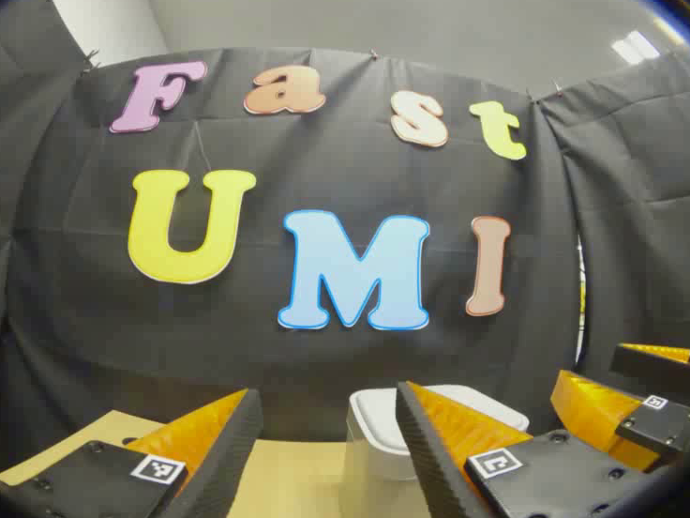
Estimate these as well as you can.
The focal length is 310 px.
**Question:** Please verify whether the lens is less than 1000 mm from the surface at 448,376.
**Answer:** Yes

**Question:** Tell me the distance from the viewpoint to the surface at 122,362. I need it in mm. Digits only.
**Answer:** 566

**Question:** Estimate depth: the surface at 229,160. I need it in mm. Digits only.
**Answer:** 647

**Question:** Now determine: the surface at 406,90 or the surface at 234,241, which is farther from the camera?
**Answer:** surface at 406,90

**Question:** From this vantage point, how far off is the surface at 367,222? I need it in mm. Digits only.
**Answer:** 682

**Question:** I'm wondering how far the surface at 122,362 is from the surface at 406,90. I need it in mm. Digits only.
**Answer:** 1150

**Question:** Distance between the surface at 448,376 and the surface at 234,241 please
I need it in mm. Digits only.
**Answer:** 620

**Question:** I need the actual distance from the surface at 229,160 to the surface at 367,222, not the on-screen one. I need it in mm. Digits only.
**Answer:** 374

